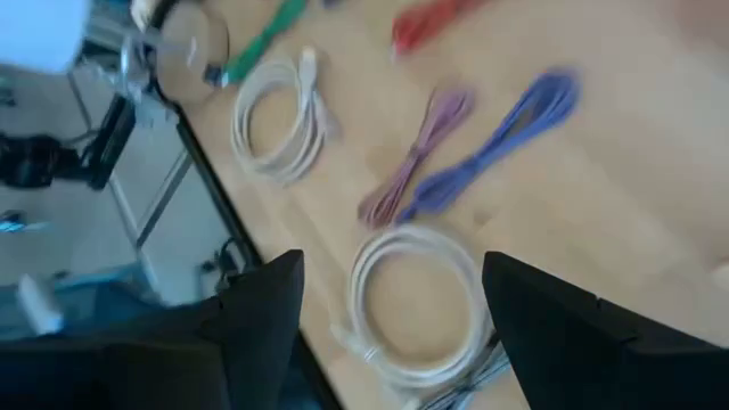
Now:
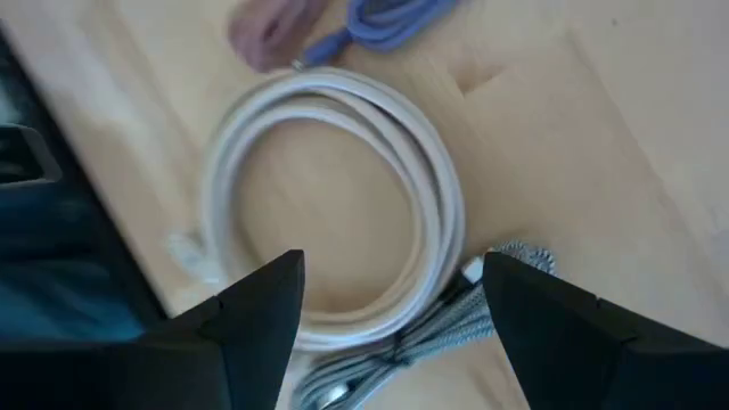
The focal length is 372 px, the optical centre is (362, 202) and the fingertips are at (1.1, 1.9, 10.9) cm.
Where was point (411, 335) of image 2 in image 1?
[475, 369]
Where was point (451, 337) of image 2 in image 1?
[498, 368]
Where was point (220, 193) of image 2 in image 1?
[359, 295]
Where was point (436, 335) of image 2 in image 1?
[489, 367]
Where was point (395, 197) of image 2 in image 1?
[454, 287]
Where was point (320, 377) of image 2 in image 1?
[427, 407]
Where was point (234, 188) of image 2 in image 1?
[365, 293]
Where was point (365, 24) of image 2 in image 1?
[422, 201]
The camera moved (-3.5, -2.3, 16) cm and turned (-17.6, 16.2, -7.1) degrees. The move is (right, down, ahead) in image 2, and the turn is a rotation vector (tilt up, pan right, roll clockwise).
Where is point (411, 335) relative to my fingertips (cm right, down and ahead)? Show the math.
Match in image 1: (475, 369)
Lens distortion: small
Corrected for the turn = (475, 369) rotated by (17.6, -16.2, 7.1) degrees = (349, 246)
Parallax in y = 246 - 335 = -89 px
Pixels from centre = 246 - 202 = 44 px
Depth = (focal length × move down - pixels from centre × move ahead) / parallax = (372 × (-2.3) - 44 × 16) / (-89) = (-855.6 - 704) / (-89) = -1559.6 / (-89) = 17.5 cm
Right of the camera = (x - centre x) × depth / focal length = (411 - 362) × 17.5 / 372 = 2.3 cm
Down from the camera = (y - centre y) × depth / focal length = (335 - 202) × 17.5 / 372 = 6.3 cm
Offset = (right, down, depth) - fingertips = (2.3, 6.3, 17.5) - (1.1, 1.9, 10.9) = (1.2, 4.4, 6.6) cm
Between the fingers? no
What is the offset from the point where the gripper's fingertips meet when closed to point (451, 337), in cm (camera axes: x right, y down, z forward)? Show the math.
Match in image 1: (498, 368)
Lens distortion: small
Corrected for the turn = (498, 368) rotated by (17.6, -16.2, 7.1) degrees = (369, 246)
Parallax in y = 246 - 337 = -91 px
Pixels from centre = 246 - 202 = 44 px
Depth = (focal length × move down - pixels from centre × move ahead) / parallax = (372 × (-2.3) - 44 × 16) / (-91) = (-855.6 - 704) / (-91) = -1559.6 / (-91) = 17.1 cm
Right of the camera = (x - centre x) × depth / focal length = (451 - 362) × 17.1 / 372 = 4.1 cm
Down from the camera = (y - centre y) × depth / focal length = (337 - 202) × 17.1 / 372 = 6.2 cm
Offset = (right, down, depth) - fingertips = (4.1, 6.2, 17.1) - (1.1, 1.9, 10.9) = (3.0, 4.3, 6.2) cm
Between the fingers? no
